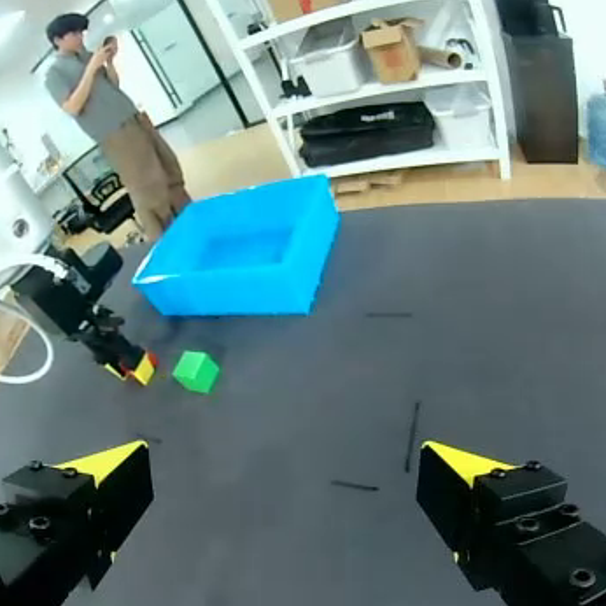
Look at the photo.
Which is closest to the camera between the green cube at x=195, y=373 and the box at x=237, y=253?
The green cube.
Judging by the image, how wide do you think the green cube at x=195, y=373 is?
4.6 cm.
